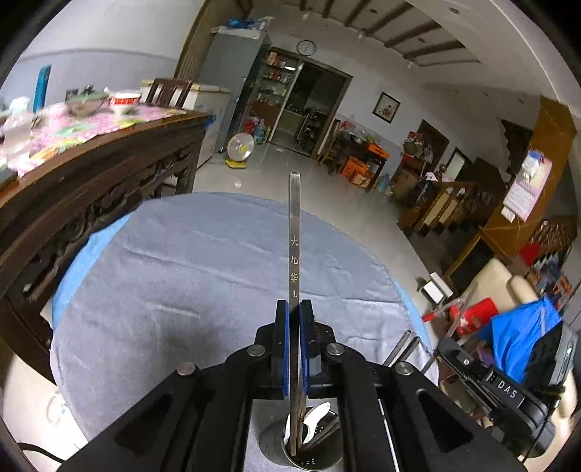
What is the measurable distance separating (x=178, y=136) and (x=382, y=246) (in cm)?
222.7

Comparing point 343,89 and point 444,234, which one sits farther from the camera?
point 343,89

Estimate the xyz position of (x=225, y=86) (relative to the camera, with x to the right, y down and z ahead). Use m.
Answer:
(-0.779, -1.967, 2.096)

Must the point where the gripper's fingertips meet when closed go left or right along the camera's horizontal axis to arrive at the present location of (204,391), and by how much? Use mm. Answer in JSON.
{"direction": "left", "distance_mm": 29}

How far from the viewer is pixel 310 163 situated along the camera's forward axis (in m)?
3.96

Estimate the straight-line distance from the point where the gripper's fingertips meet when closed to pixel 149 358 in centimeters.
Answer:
25.6

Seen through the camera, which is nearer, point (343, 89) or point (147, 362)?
point (147, 362)

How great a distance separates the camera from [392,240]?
2.57 metres

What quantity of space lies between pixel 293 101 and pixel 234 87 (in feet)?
7.76

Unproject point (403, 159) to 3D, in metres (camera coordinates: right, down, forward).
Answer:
(2.433, -1.920, 4.035)

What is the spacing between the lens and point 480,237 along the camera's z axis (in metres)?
1.56

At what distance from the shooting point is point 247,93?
2475mm

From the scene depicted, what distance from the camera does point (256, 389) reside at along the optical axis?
0.217ft

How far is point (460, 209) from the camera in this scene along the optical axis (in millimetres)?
2554

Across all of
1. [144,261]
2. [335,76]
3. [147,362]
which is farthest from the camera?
[335,76]

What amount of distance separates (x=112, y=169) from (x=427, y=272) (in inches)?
111.41

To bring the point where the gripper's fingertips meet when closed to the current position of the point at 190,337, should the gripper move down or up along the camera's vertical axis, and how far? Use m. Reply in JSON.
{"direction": "down", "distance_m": 0.101}

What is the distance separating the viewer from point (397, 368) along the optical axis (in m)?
0.06

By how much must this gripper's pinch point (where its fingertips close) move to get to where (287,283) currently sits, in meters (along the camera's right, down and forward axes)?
(-0.004, 0.039, 0.340)

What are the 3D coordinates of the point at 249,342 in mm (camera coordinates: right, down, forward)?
(-65, 150, 333)

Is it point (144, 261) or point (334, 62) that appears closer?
point (144, 261)

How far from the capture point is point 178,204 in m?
0.53

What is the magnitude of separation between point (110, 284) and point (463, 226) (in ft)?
12.18

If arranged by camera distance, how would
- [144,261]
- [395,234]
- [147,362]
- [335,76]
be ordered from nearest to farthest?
[147,362]
[144,261]
[395,234]
[335,76]

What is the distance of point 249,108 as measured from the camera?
10.555 feet

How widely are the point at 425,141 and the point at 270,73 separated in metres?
3.50

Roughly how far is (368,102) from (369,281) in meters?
4.37
